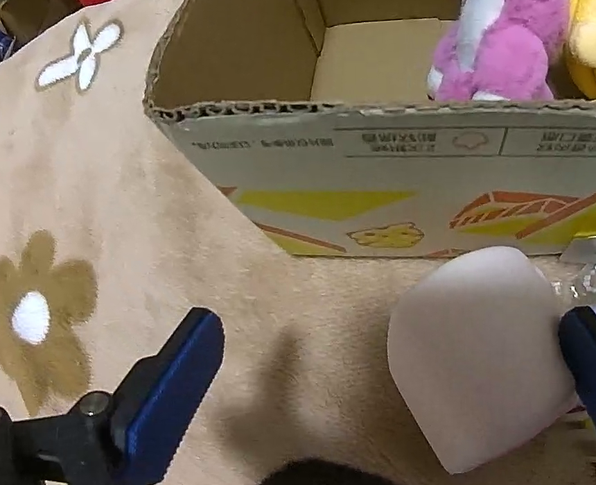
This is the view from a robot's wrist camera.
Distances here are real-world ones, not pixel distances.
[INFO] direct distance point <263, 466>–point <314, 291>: 8cm
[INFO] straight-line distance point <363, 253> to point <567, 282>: 9cm
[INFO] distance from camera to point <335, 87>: 21cm
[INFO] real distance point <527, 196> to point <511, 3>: 8cm
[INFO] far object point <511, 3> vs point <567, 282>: Point <567, 282>
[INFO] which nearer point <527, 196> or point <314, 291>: Point <527, 196>
